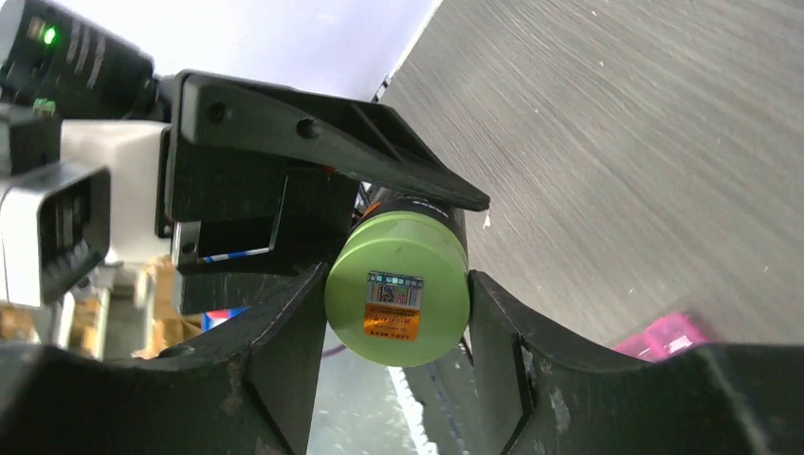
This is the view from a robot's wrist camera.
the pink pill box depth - 283 millimeters.
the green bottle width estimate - 45 millimeters.
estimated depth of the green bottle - 132 millimeters.
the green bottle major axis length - 63 millimeters.
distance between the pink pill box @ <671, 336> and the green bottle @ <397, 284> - 248 millimeters.
